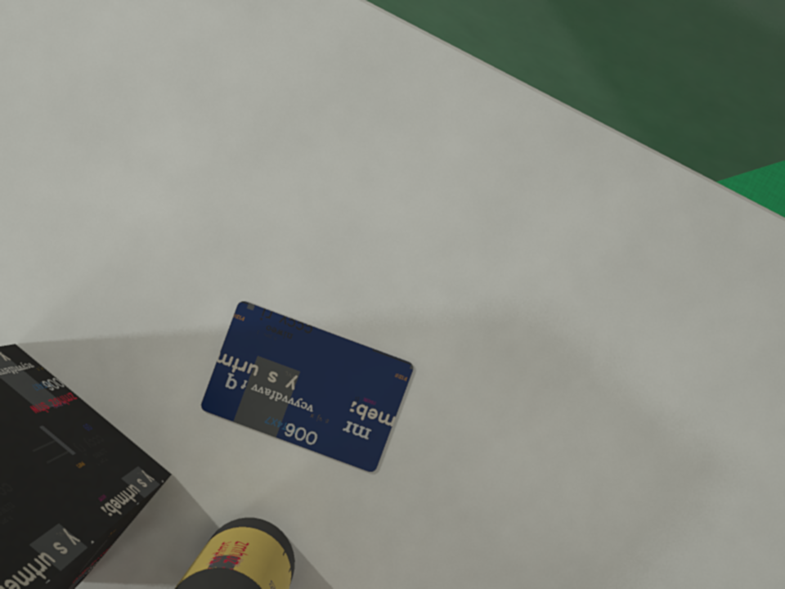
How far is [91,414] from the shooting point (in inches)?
13.86

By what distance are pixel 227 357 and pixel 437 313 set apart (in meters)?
0.10

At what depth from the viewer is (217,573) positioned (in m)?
0.29

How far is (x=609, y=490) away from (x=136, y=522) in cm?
21.9

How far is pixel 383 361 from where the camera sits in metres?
0.36

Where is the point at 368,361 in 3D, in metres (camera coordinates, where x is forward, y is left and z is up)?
(0.359, 0.011, -0.031)

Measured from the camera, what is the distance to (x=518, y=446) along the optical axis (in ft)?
1.18

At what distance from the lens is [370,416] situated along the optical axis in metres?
0.36

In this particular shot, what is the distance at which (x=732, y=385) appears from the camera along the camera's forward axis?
14.18 inches

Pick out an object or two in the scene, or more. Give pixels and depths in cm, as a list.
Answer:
- card (307, 386): 35.9 cm

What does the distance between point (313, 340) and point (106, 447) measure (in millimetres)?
100

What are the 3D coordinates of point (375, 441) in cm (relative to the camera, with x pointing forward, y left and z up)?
(36.0, 0.8, -6.7)

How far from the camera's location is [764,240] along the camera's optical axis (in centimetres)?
35.9

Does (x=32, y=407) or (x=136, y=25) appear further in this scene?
(x=136, y=25)

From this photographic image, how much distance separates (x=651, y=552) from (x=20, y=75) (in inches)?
14.28

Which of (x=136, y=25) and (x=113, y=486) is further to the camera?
(x=136, y=25)

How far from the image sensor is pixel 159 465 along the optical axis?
14.12 inches
